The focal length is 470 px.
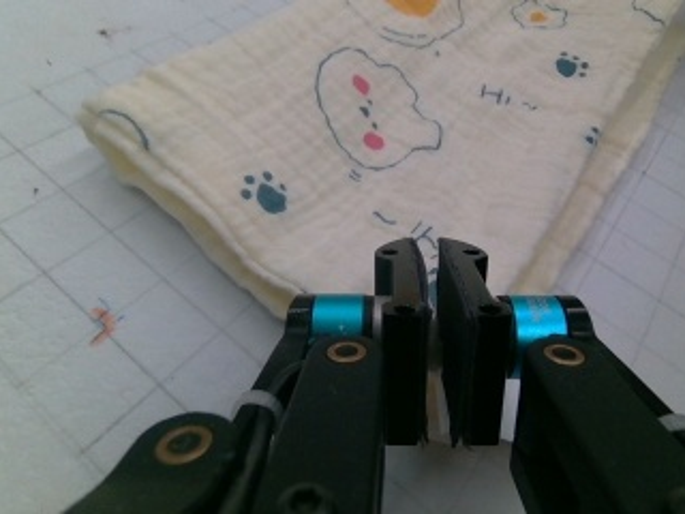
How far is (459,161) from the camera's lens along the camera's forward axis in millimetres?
170

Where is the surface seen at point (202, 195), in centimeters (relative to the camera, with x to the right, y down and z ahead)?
(-4.0, -1.8, 13.9)

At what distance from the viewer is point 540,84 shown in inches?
7.96

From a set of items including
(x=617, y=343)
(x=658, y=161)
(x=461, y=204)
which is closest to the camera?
(x=617, y=343)

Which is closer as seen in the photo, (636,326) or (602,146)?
(636,326)

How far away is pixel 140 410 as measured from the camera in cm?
11.6

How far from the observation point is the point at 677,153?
193mm

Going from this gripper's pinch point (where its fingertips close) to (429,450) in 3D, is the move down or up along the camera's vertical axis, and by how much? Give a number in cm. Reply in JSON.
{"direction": "down", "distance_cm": 4.1}

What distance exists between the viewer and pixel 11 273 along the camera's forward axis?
134 millimetres

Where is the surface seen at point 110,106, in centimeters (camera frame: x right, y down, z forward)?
(-6.8, -4.5, 14.3)

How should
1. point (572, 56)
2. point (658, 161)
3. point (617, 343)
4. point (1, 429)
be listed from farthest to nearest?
point (572, 56) > point (658, 161) > point (617, 343) > point (1, 429)

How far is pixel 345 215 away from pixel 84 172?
0.086m

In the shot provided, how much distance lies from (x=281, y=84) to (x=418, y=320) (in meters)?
0.124

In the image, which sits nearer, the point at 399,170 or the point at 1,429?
the point at 1,429

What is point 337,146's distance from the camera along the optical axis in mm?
166

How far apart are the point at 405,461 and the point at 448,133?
0.121 meters

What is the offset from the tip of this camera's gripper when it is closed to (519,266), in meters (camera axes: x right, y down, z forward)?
(0.034, -0.005, 0.024)

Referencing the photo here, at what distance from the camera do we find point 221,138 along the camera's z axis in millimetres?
147

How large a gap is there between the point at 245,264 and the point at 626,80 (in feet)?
0.639

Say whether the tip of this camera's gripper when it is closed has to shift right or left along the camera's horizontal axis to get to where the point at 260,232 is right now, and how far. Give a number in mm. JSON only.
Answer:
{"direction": "left", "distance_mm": 41}

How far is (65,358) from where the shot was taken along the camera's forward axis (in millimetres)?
122

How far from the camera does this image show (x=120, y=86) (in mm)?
148

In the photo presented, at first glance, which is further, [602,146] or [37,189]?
[602,146]

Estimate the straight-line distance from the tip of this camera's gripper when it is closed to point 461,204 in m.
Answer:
0.057

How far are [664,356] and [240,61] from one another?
172 mm

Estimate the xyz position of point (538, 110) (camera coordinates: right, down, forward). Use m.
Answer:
(0.084, -0.063, 0.193)

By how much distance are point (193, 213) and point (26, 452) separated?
6.9 cm
